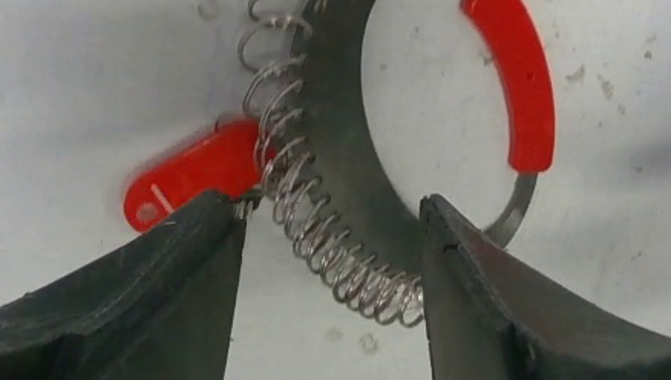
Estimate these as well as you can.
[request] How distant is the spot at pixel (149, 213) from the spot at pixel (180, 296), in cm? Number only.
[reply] 10.7
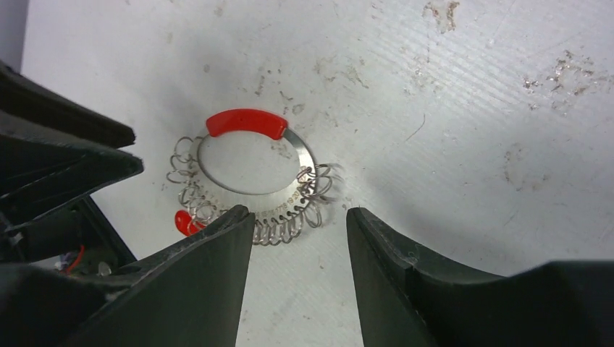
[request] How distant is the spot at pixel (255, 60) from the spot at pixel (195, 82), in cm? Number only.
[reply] 7.1
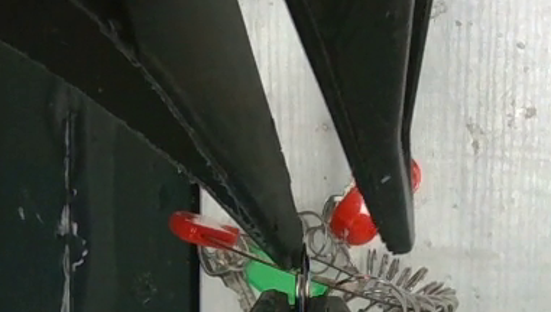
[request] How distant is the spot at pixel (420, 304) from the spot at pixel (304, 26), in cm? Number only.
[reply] 20.5
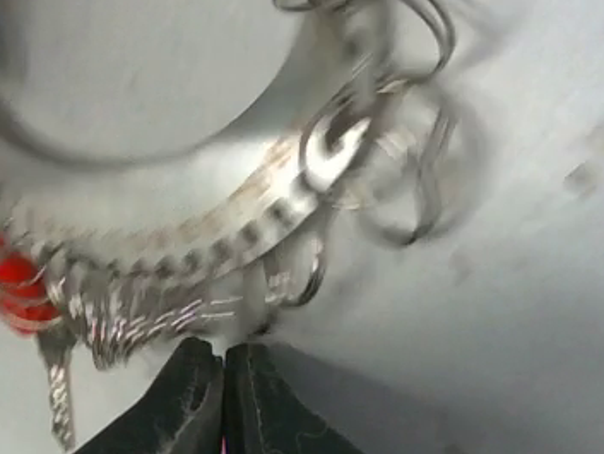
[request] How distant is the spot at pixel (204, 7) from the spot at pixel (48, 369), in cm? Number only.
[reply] 11.5
